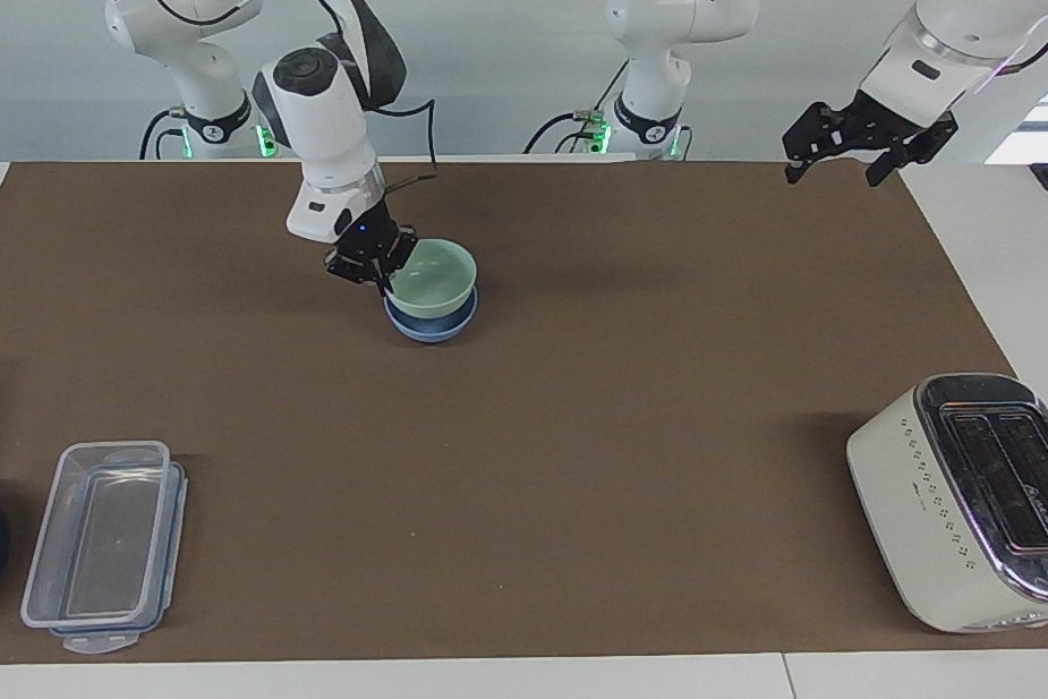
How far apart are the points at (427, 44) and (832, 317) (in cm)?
116.2
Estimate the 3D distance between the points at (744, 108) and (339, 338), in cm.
152.0
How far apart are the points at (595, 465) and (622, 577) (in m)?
0.142
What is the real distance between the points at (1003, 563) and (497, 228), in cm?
75.8
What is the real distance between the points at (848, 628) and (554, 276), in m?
0.587
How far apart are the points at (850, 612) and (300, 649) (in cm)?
64.4
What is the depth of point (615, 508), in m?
0.890
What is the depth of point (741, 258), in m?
1.131
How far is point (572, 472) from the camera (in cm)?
91.3
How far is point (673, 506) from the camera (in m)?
0.892
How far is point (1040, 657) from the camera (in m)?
0.804
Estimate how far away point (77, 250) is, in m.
1.108
